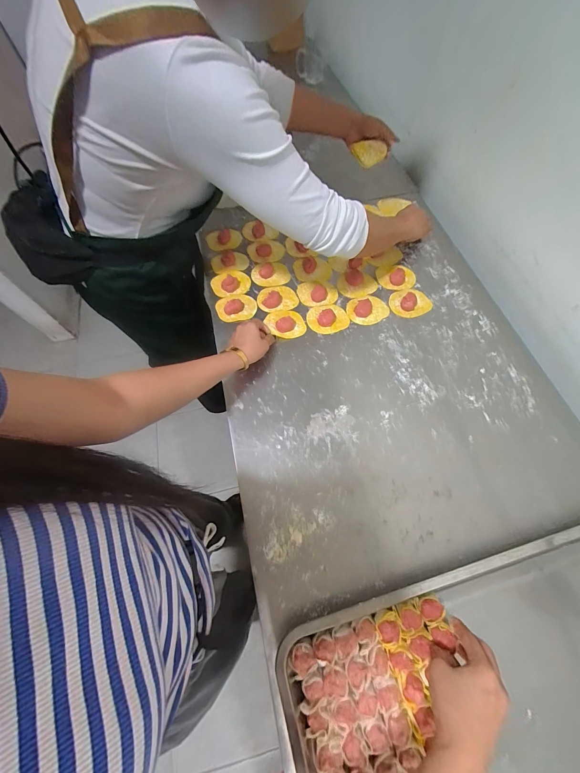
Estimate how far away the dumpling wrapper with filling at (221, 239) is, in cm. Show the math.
Edge pixels: (206, 243), (242, 237)
True size ≈ 9.3 cm
Size in the image = √((242 - 206)² + (243 - 237)²) = 36 px
Focal length ≈ 300 px
Depth = focal length · true size / size in the image = 300 · 9.3 / 36 = 77.5 cm
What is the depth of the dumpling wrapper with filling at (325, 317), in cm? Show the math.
Edge pixels: (306, 319), (349, 319)
True size ≈ 9.3 cm
Size in the image = 349 - 306 = 43 px
Depth = focal length · true size / size in the image = 300 · 9.3 / 43 = 64.9 cm
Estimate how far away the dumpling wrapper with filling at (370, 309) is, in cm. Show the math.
Edge pixels: (347, 315), (389, 308)
True size ≈ 9.1 cm
Size in the image = √((389 - 347)² + (315 - 308)²) = 43 px
Depth = focal length · true size / size in the image = 300 · 9.1 / 43 = 63.5 cm
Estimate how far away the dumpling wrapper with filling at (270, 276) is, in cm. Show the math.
Edge pixels: (251, 277), (289, 272)
True size ≈ 9.1 cm
Size in the image = √((289 - 251)² + (277 - 272)²) = 38 px
Depth = focal length · true size / size in the image = 300 · 9.1 / 38 = 71.8 cm
